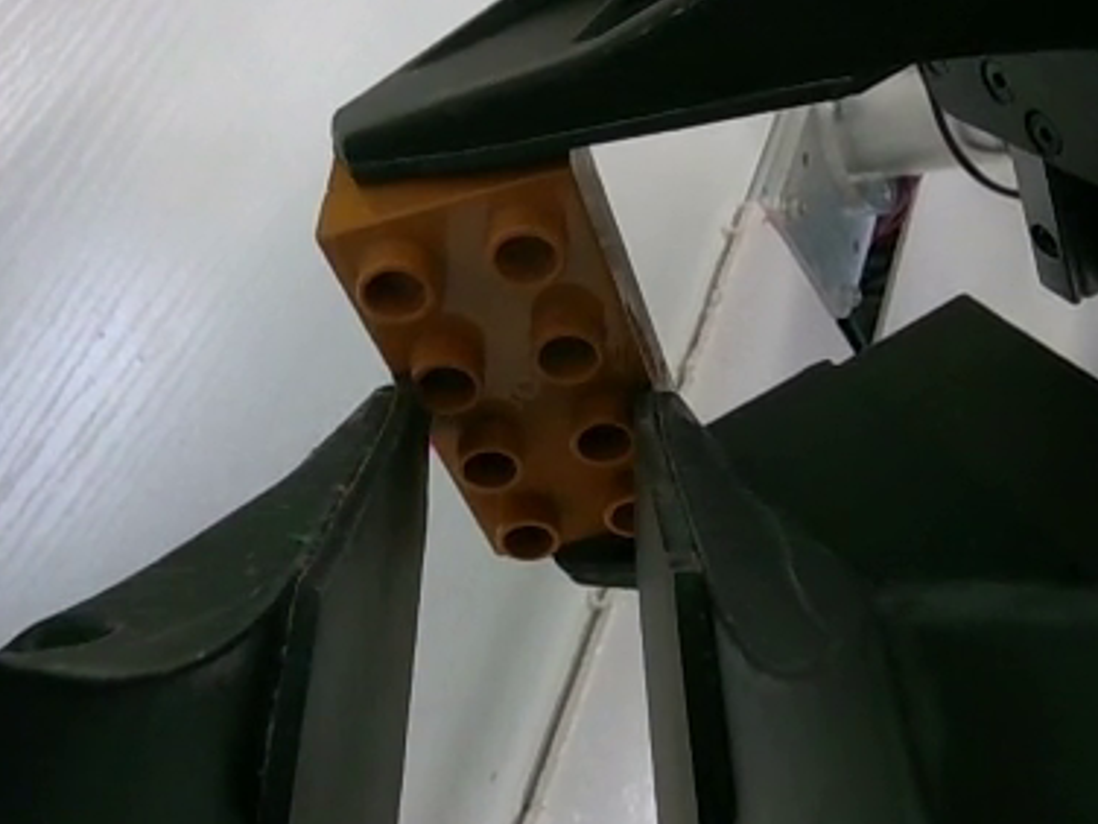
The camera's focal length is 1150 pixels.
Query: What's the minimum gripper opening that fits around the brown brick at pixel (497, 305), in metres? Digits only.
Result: 0.03
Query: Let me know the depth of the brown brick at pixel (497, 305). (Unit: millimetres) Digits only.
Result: 138
